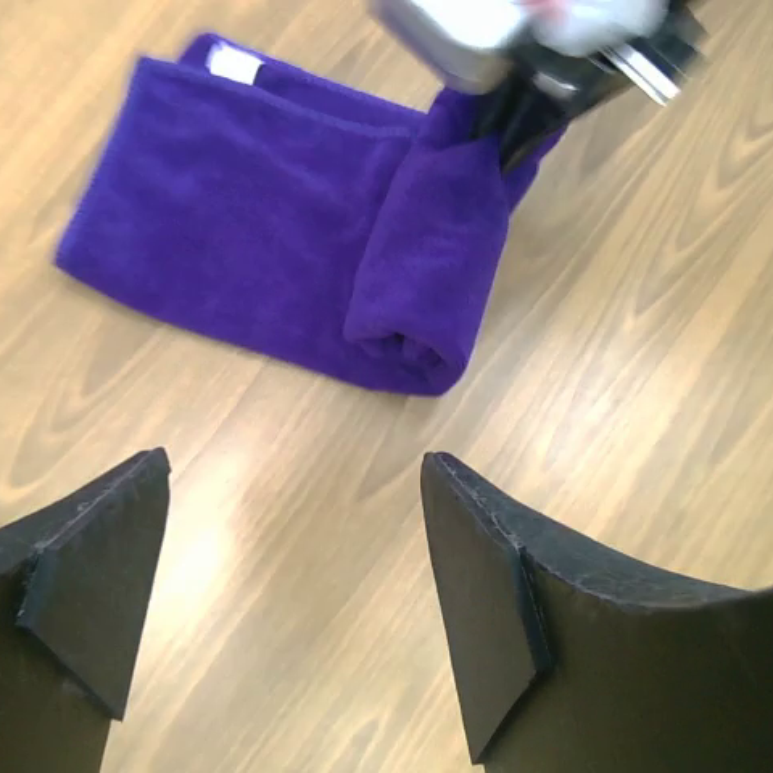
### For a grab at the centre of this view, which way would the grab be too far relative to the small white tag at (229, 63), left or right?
Right

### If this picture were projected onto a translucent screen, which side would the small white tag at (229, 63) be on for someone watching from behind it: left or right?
Right

